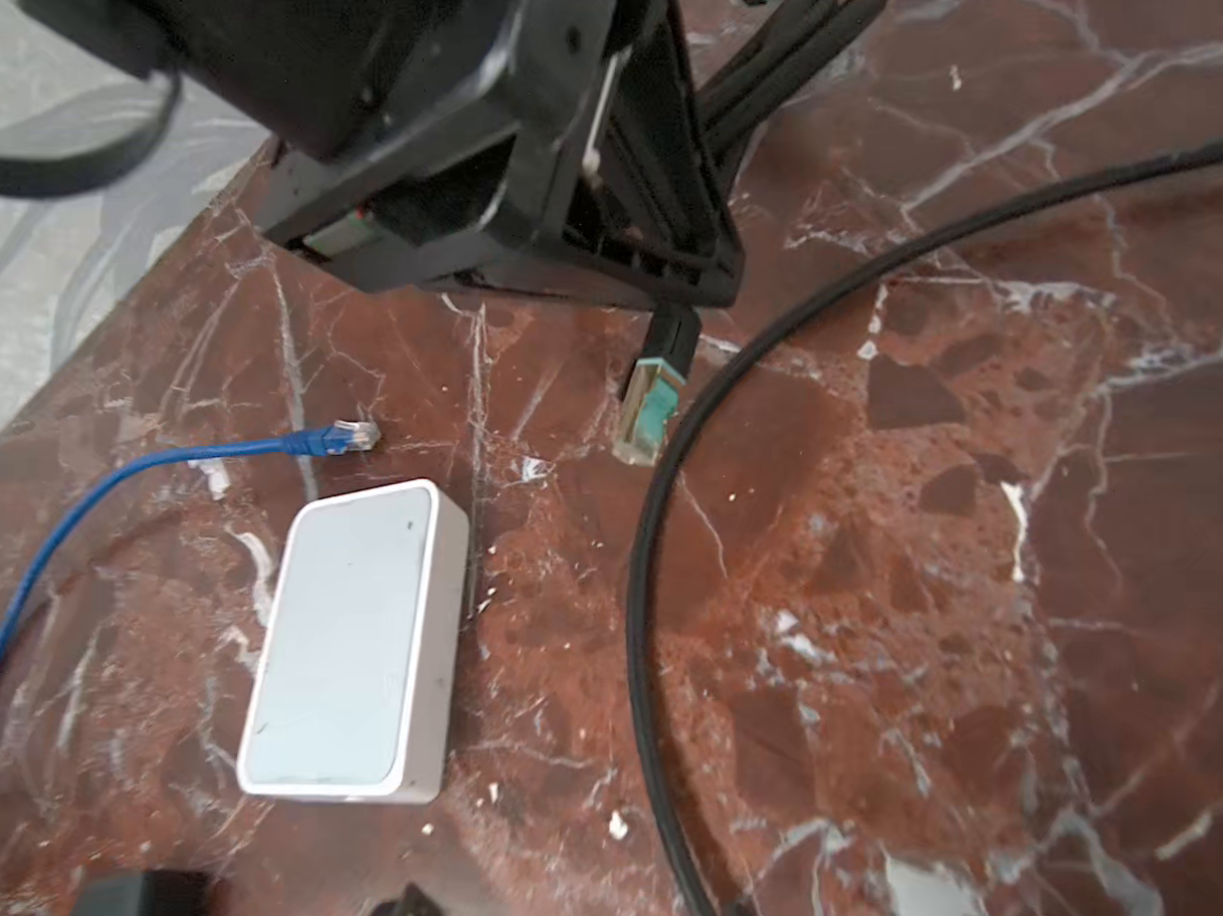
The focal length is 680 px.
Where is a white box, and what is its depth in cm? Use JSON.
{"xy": [344, 734], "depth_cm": 22.0}
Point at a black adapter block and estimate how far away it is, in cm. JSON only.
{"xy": [136, 914], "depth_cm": 22.3}
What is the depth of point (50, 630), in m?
0.35
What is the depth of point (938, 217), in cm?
22.8
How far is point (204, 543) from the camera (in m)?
0.33
